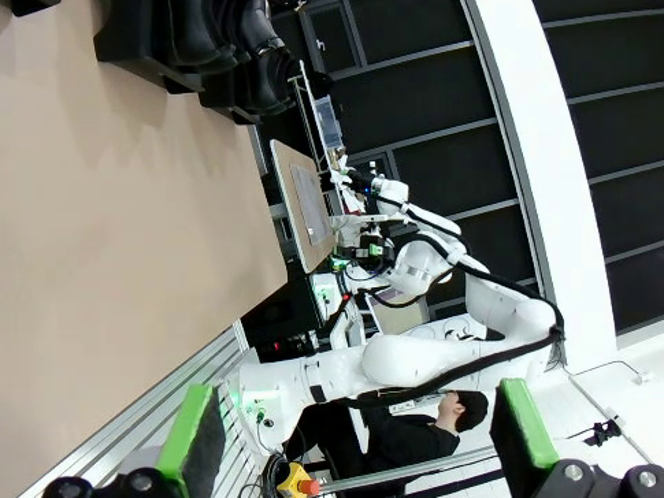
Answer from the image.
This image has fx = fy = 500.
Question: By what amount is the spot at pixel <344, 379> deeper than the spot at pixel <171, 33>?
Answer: 0.467 m

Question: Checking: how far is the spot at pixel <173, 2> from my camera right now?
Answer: 0.563 m

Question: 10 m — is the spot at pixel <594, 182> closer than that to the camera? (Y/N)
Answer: Y

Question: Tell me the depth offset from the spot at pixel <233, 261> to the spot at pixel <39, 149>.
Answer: -0.489 m

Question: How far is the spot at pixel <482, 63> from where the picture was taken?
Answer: 4.908 m

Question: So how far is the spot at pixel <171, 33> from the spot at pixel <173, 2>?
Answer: 0.044 m

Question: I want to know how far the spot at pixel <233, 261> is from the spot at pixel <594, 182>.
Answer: 4.913 m

